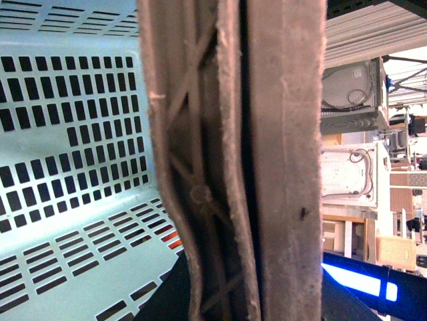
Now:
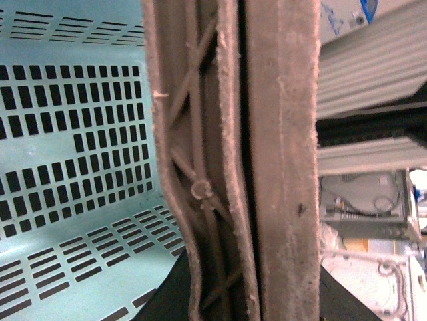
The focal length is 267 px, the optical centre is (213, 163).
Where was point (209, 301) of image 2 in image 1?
on the gripper
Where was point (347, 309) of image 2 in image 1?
on the gripper
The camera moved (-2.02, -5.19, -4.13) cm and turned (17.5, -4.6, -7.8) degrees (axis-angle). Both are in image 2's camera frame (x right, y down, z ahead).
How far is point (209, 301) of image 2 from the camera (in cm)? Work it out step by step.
In image 1: it moves with the camera, so can't triangulate
Depth by eye ≈ 5.8 cm
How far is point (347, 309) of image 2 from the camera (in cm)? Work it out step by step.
In image 1: it moves with the camera, so can't triangulate
Depth by eye ≈ 5.8 cm
